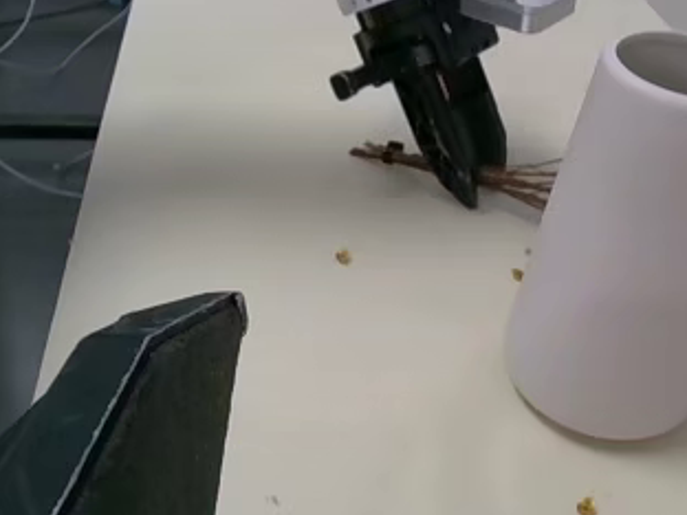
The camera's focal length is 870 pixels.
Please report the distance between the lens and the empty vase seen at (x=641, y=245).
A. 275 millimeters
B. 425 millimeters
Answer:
A
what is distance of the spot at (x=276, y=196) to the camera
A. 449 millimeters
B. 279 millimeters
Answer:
A
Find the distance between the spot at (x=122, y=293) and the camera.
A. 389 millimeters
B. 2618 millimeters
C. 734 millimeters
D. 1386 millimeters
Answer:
A
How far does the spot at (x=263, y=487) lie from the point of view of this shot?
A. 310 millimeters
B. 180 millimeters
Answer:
A
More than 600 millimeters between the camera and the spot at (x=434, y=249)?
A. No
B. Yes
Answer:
A
